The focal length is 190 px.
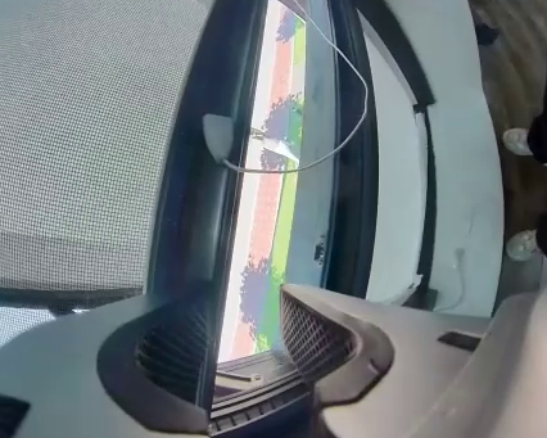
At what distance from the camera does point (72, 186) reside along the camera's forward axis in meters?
0.206

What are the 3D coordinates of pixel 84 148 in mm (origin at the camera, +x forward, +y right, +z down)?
(209, -300, -103)

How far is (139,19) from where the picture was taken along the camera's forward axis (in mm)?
209

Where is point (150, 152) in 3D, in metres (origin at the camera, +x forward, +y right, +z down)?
(0.311, -0.234, -0.124)

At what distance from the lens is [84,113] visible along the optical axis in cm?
19.4

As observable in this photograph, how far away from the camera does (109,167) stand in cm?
25.3

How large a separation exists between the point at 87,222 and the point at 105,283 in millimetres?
113

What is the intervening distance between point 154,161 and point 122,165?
0.064 metres

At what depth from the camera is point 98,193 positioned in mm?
244

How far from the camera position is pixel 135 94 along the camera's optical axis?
10.18 inches

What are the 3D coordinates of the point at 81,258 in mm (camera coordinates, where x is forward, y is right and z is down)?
(231, -309, 79)

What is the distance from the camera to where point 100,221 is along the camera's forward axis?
25.4cm

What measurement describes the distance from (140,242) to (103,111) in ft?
0.821

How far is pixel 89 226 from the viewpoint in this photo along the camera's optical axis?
23.8 cm

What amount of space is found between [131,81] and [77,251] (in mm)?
320

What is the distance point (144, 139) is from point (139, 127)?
24mm

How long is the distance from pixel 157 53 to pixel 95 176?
28.6 cm

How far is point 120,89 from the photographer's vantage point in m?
0.232
